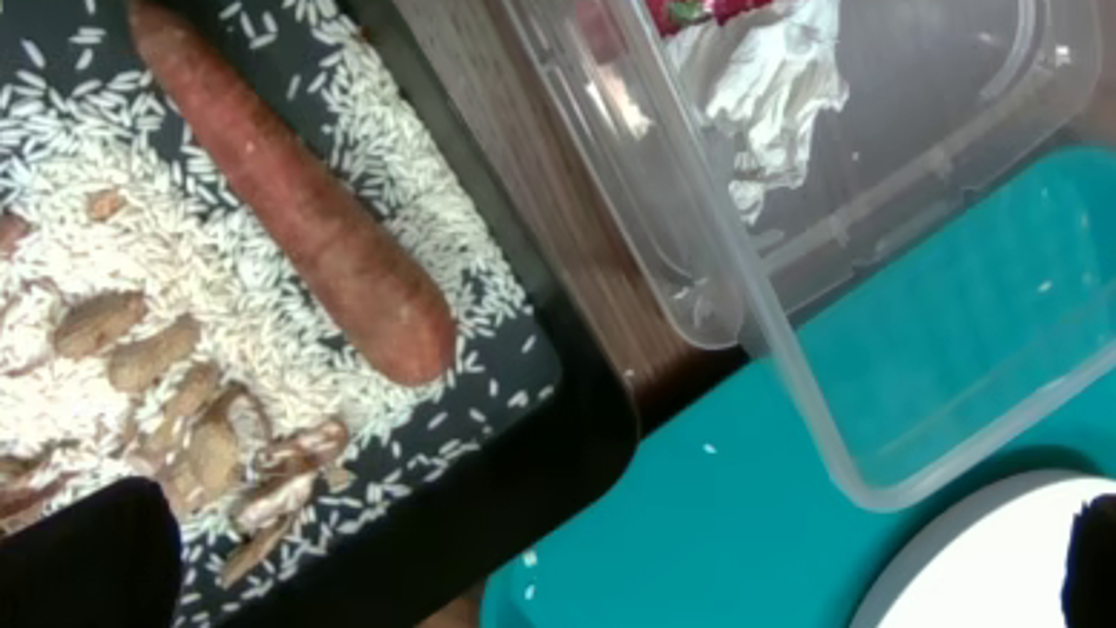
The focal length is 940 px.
width of the carrot?
2.0 centimeters.
Please tell me how long the carrot is.
11.9 centimeters.
What is the Euclidean distance between the carrot at pixel [377, 293] and the teal tray at pixel [669, 612]?
20.0 centimeters.
